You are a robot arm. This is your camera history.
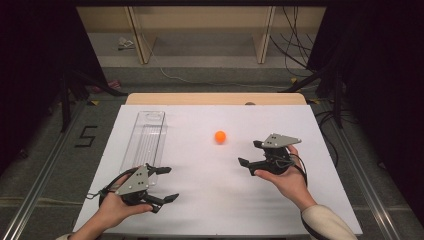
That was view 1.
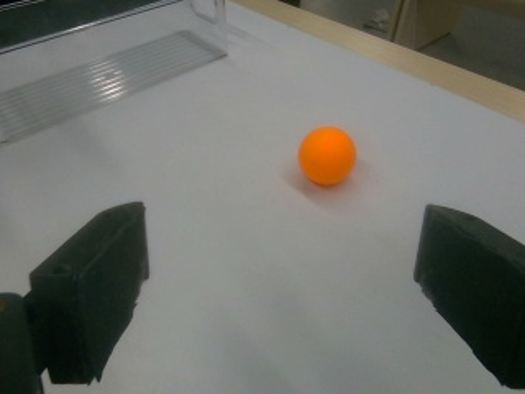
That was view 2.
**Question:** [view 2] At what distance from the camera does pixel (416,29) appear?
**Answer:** 1724 mm

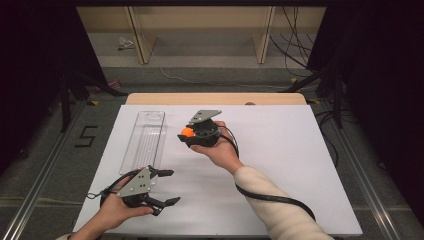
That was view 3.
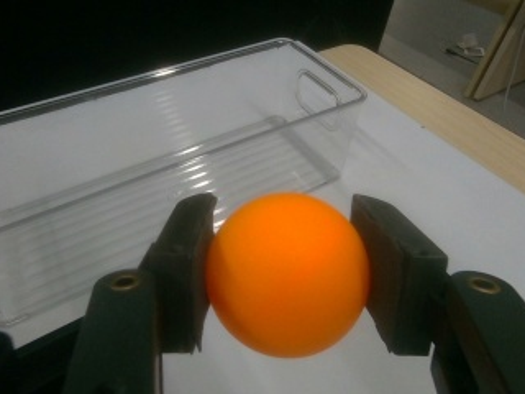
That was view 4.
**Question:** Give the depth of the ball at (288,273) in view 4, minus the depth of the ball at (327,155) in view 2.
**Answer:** -175 mm

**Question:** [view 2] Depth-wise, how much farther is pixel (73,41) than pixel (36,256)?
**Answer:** 91 mm

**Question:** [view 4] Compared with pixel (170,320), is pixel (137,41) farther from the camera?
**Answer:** yes

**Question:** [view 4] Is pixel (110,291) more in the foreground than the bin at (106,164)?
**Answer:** yes

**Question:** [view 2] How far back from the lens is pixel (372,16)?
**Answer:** 2171 mm

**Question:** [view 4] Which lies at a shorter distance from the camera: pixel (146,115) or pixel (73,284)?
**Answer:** pixel (73,284)

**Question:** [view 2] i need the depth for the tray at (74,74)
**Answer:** 338 mm

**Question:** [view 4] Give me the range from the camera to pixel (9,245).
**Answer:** 161 mm

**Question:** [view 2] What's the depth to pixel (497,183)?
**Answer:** 269 mm

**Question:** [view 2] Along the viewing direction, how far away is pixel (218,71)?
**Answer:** 380 mm

